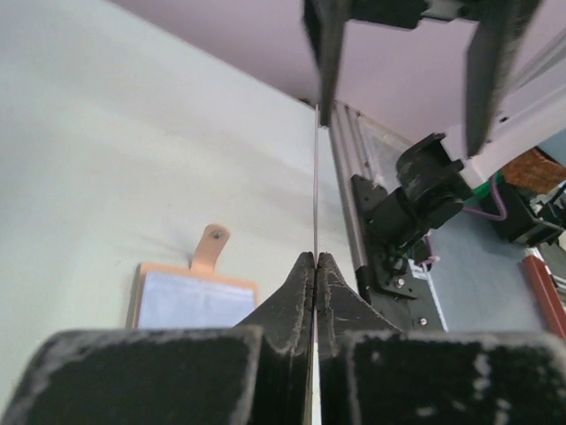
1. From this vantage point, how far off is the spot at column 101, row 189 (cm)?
Estimated at 34.1 cm.
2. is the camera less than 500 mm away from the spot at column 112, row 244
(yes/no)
Yes
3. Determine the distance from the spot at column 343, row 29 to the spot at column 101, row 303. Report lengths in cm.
24.8 cm or so.
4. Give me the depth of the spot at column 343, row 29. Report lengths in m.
Its depth is about 0.144 m.
